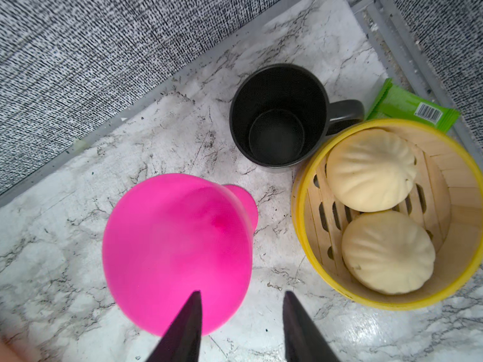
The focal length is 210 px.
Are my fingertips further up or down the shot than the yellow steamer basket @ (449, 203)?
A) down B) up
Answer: A) down
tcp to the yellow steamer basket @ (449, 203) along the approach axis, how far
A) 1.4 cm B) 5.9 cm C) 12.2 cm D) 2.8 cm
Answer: C) 12.2 cm
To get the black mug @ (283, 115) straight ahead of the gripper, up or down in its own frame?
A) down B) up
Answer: B) up
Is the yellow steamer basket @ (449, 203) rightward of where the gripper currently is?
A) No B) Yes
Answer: B) Yes
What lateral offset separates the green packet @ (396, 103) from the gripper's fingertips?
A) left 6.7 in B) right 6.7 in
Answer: B) right 6.7 in
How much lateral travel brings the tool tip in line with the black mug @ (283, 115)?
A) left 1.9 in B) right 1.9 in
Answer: B) right 1.9 in
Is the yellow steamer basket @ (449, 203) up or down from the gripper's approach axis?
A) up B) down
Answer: B) down
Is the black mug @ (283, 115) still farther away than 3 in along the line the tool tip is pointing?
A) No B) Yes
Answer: B) Yes
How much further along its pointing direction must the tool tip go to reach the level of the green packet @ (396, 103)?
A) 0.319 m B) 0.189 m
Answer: B) 0.189 m
